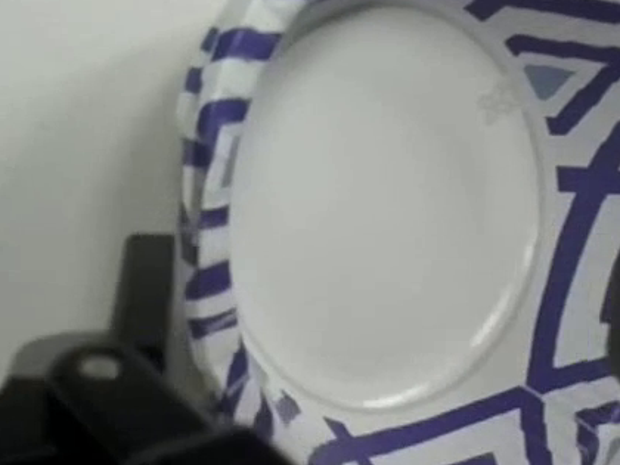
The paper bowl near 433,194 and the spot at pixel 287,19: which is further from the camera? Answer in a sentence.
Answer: From the camera's viewpoint, the farther of the paper bowl near 433,194 and the spot at pixel 287,19 is the paper bowl near 433,194.
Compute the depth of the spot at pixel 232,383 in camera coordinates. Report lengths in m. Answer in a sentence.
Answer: The spot at pixel 232,383 appears at a camera distance of 0.202 metres.
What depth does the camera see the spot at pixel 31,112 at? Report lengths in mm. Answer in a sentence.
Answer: The spot at pixel 31,112 appears at a camera distance of 211 millimetres.
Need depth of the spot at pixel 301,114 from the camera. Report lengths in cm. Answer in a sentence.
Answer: Looking through the camera, the spot at pixel 301,114 is about 24.8 centimetres away.
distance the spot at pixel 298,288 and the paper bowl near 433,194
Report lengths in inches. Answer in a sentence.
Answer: The distance separating the spot at pixel 298,288 and the paper bowl near 433,194 is roughly 1.8 inches.
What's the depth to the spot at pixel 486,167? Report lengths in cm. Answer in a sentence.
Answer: The camera sees the spot at pixel 486,167 at a depth of 28.3 centimetres.
